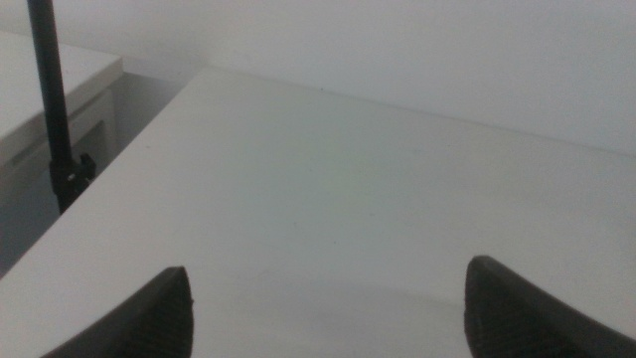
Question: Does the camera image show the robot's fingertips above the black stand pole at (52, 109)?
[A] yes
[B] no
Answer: B

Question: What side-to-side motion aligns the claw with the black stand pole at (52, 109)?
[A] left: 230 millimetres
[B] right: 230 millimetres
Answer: A

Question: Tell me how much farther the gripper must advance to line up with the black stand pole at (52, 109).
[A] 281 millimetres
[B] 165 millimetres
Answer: A

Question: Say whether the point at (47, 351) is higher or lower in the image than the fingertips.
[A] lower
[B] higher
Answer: A

